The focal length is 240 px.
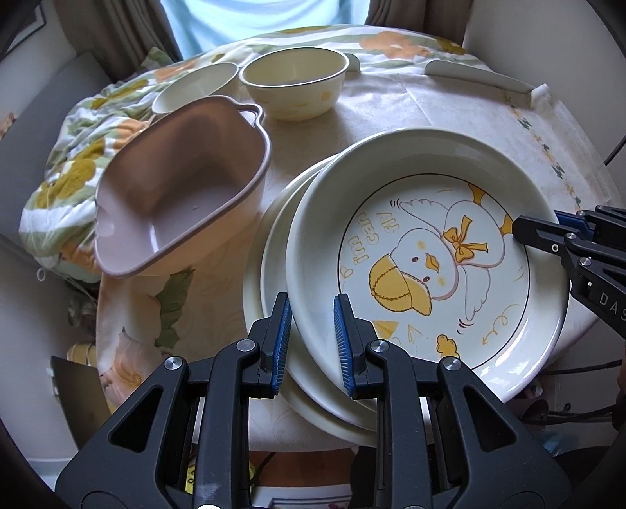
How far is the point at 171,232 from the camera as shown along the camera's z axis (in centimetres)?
20.0

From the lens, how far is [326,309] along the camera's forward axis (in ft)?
0.407

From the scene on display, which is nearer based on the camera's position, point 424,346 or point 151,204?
point 424,346

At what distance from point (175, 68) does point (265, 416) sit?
1384mm

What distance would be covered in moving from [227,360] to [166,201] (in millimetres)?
210

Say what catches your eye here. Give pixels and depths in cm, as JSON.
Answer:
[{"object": "cream duck plate", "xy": [427, 259], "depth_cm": 14.1}, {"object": "pink heart-shaped bowl", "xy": [180, 184], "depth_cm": 22.2}, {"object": "plain cream plate", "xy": [274, 251], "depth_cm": 14.1}]

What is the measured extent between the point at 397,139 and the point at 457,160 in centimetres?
5.1

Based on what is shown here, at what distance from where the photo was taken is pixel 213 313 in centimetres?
16.8

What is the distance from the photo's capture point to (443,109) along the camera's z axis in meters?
0.264

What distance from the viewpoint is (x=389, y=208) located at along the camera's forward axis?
15.8cm

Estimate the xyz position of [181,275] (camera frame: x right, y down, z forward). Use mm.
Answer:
(-113, 27, 183)

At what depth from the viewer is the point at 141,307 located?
17.0cm

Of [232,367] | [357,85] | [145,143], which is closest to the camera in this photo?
[232,367]

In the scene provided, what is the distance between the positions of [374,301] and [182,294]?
5.92 inches

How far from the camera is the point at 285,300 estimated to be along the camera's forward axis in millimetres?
107

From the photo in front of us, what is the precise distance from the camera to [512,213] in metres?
0.138

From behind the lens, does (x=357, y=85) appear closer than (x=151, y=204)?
No

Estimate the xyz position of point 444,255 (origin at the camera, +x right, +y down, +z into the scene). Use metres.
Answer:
(0.085, 0.008, 0.141)
